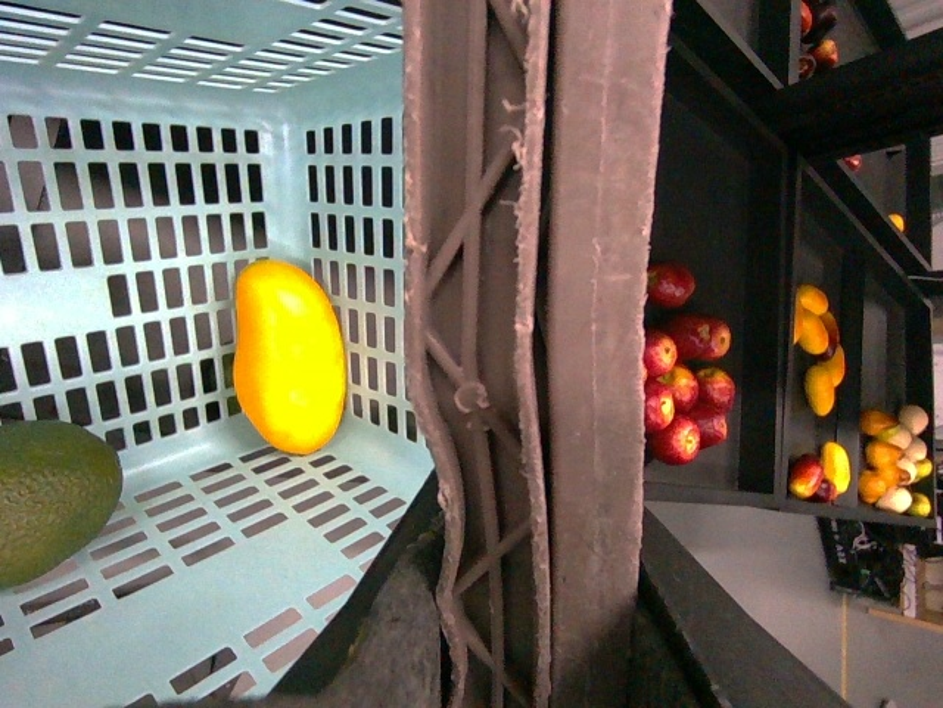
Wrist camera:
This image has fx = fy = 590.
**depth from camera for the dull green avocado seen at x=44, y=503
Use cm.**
22.9

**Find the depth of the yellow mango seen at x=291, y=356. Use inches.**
12.3

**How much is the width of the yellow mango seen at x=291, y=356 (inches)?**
2.3

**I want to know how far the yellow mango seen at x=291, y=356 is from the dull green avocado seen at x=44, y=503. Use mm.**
125

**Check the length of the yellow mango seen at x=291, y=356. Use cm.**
10.5

